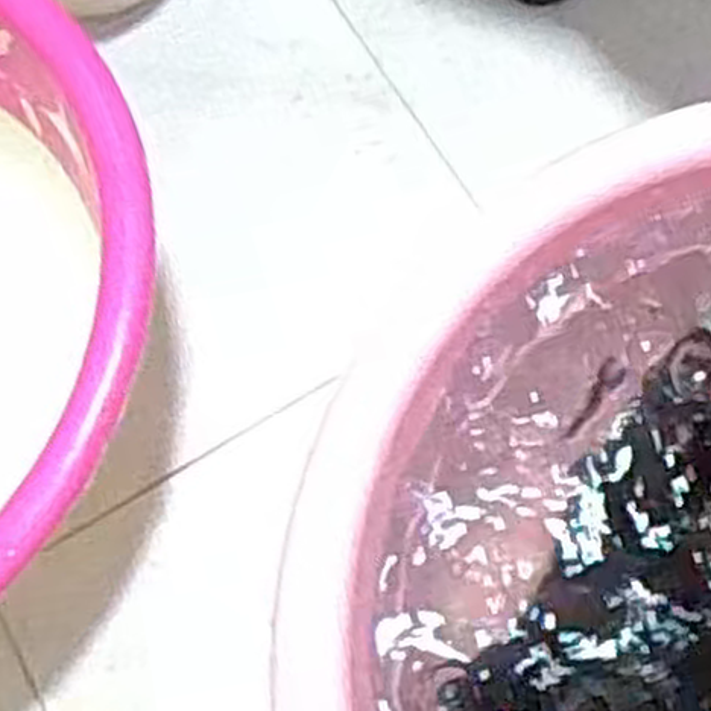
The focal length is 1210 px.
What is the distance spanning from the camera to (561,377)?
0.492 metres

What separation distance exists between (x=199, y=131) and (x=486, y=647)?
0.340m

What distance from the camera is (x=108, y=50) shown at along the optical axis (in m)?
0.675

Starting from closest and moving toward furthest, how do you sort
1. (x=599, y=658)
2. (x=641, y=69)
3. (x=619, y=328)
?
(x=599, y=658) < (x=619, y=328) < (x=641, y=69)

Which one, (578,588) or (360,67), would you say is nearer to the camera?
(578,588)

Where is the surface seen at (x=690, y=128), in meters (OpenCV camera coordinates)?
(0.140, -0.095, 0.490)

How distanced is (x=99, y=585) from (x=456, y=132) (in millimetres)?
295

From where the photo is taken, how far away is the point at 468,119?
658 millimetres

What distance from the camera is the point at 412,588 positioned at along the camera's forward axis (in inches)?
18.28

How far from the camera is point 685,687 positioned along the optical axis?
1.460 ft

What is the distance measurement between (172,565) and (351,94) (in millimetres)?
265

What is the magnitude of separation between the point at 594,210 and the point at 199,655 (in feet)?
0.914

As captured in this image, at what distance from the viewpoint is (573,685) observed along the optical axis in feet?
1.469

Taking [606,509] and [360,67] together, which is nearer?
[606,509]

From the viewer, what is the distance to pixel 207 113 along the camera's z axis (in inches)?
26.03

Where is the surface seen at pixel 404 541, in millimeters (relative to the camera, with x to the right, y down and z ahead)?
(20, 71, 470)

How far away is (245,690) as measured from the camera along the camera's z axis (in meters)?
0.582

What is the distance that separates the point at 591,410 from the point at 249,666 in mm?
214

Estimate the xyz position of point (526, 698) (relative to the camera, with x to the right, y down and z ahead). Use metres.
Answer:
(0.063, 0.124, 0.448)

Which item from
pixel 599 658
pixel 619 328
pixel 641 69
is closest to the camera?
pixel 599 658

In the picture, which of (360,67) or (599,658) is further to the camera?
(360,67)

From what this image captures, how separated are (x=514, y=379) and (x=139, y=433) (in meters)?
0.198

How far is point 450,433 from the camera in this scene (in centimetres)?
48.5
